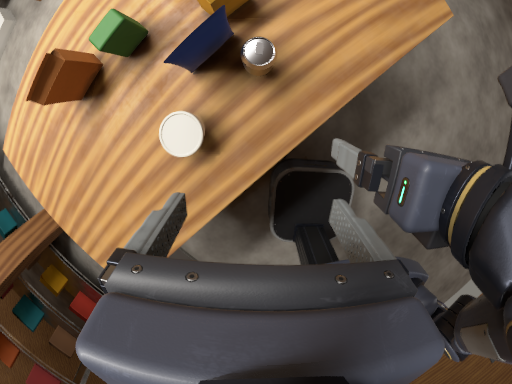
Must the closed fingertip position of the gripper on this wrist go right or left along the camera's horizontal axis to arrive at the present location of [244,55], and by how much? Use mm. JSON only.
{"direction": "left", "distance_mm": 23}

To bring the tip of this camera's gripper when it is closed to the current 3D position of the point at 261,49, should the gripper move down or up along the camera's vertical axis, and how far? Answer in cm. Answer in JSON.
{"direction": "up", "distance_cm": 26.6}

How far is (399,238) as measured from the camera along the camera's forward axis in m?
1.649

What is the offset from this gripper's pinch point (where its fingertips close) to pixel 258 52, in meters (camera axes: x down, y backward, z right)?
(-0.260, -0.176, 0.002)

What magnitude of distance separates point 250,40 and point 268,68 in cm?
6.6

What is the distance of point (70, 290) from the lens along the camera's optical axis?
1.695m

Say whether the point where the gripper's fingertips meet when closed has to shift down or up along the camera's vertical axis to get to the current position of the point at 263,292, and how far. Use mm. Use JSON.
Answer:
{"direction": "down", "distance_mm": 19}

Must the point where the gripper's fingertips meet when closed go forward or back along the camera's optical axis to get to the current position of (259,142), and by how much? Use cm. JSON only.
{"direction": "forward", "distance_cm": 37.2}

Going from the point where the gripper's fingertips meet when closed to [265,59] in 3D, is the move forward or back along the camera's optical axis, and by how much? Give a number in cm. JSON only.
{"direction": "forward", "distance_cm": 18.3}

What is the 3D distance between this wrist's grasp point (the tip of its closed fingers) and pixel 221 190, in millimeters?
433

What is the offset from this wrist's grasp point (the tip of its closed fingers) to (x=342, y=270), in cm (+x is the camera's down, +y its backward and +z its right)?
(1.7, 9.1, 2.9)

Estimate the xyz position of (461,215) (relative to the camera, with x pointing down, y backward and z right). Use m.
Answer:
(0.013, -0.084, 0.113)

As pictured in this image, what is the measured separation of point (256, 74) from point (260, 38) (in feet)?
0.346

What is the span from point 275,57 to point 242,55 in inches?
2.37

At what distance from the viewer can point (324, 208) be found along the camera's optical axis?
123.1cm

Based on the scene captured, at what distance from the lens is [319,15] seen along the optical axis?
40.2 centimetres

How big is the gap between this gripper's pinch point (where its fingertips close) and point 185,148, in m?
0.363

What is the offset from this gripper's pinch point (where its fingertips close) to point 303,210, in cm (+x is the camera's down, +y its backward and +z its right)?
(9.3, -107.1, 26.7)

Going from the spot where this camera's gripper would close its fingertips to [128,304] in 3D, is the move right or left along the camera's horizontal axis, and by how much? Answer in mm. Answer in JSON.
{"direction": "left", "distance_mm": 40}

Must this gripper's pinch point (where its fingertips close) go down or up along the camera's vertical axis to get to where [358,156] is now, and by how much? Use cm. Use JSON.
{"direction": "up", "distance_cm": 3.8}
